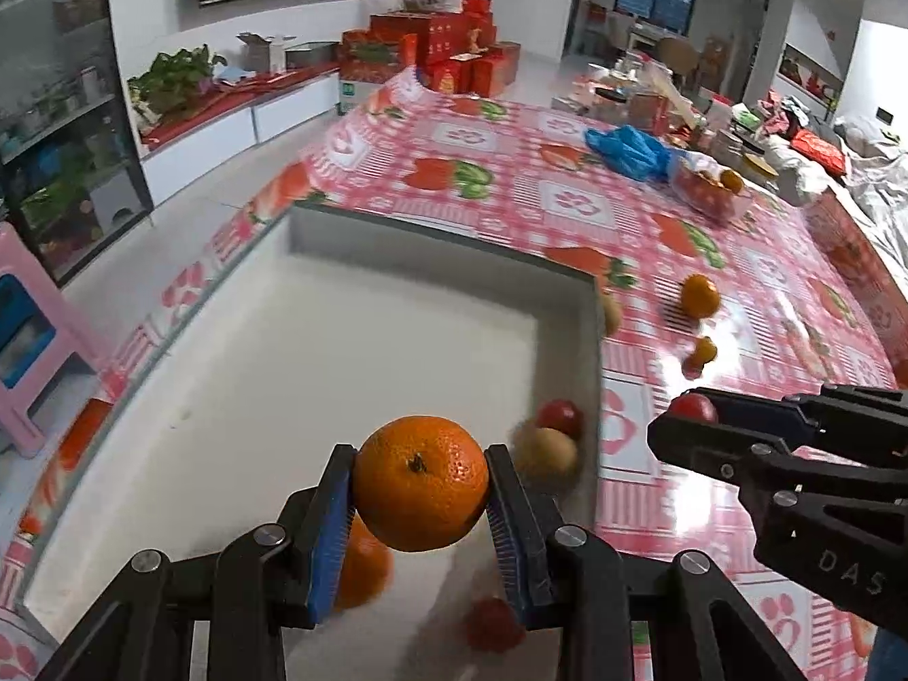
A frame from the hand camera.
* **true width of the orange @ (418, 471):** 0.034 metres
* **lens-to-tomato @ (697, 406) distance:** 0.131 metres
* **distance from the orange @ (418, 471) to the tomato @ (697, 406):** 0.109 metres
* **the white tray vs the orange @ (418, 471) nearer:** the orange
